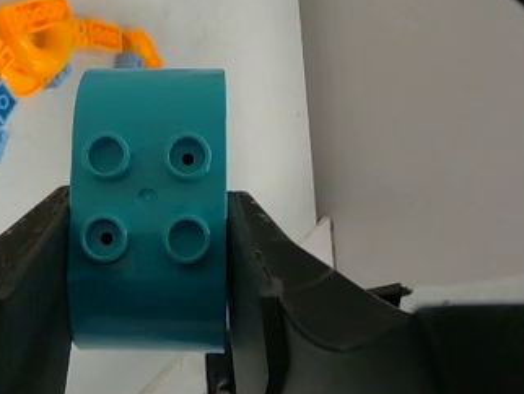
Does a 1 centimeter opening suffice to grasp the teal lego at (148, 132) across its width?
nope
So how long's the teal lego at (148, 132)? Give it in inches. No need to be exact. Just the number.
2
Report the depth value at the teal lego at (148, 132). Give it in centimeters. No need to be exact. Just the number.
13
